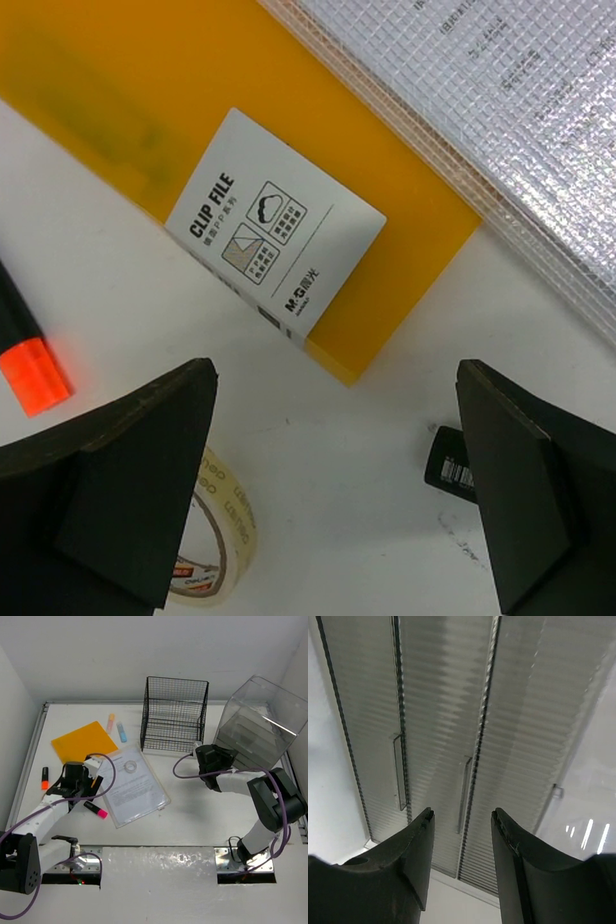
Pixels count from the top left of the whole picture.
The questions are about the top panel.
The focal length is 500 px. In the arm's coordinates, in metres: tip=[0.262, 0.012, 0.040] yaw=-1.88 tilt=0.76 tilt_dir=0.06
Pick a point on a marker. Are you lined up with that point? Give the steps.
Marker: pixel (5, 321)
Where the gripper would land if lowered straight down: (371, 340)
Error right in the picture ≈ -0.175 m
Error up in the picture ≈ 0.000 m
Picture right, in the arm's axes = (cos(yaw), sin(yaw)) = (cos(-1.88), sin(-1.88)) = (-0.304, -0.953)
Picture up, in the arm's axes = (-sin(yaw), cos(yaw)) = (0.953, -0.304)
Move = error right * picture right + error up * picture up = -0.175 * (-0.304, -0.953) + 0.000 * (0.953, -0.304) = (0.053, 0.167) m
New position = tip + move = (0.262, 0.012) + (0.053, 0.167) = (0.315, 0.179) m
Length of the move = sqrt(0.053^2 + 0.167^2) = 0.175 m
Lined up (within 0.02 m)? 0.175 >= 0.02, so no
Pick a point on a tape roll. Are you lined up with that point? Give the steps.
Tape roll: pixel (215, 539)
Where the gripper would land if lowered straight down: (371, 340)
Error right in the picture ≈ -0.077 m
Error up in the picture ≈ -0.101 m
Picture right, in the arm's axes = (cos(yaw), sin(yaw)) = (cos(-1.88), sin(-1.88)) = (-0.304, -0.953)
Picture up, in the arm's axes = (-sin(yaw), cos(yaw)) = (0.953, -0.304)
Move = error right * picture right + error up * picture up = -0.077 * (-0.304, -0.953) + (-0.101) * (0.953, -0.304) = (-0.073, 0.104) m
New position = tip + move = (0.262, 0.012) + (-0.073, 0.104) = (0.189, 0.116) m
Length of the move = sqrt((-0.073)^2 + 0.104^2) = 0.127 m
Lined up (within 0.02 m)? 0.127 >= 0.02, so no
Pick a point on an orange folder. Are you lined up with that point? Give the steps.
Orange folder: pixel (132, 103)
Where the gripper would land if lowered straight down: (371, 340)
Error right in the picture ≈ -0.096 m
Error up in the picture ≈ 0.090 m
Picture right, in the arm's axes = (cos(yaw), sin(yaw)) = (cos(-1.88), sin(-1.88)) = (-0.304, -0.953)
Picture up, in the arm's axes = (-sin(yaw), cos(yaw)) = (0.953, -0.304)
Move = error right * picture right + error up * picture up = -0.096 * (-0.304, -0.953) + 0.090 * (0.953, -0.304) = (0.115, 0.064) m
New position = tip + move = (0.262, 0.012) + (0.115, 0.064) = (0.377, 0.076) m
Length of the move = sqrt(0.115^2 + 0.064^2) = 0.132 m
Lined up (within 0.02 m)? 0.132 >= 0.02, so no
